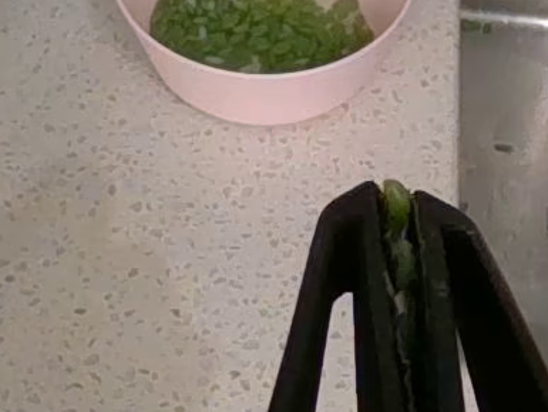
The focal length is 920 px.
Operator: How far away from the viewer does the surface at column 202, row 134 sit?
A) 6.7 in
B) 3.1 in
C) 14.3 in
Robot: C
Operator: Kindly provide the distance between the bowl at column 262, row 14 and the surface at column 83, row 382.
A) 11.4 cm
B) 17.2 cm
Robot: B
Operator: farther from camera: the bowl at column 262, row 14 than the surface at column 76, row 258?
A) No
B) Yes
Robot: B
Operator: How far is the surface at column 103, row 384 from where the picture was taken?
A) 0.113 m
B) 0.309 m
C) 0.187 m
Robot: B
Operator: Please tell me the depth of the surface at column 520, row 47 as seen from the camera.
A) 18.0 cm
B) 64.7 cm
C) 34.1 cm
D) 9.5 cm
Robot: B
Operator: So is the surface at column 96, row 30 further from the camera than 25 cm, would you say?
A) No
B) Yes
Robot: B
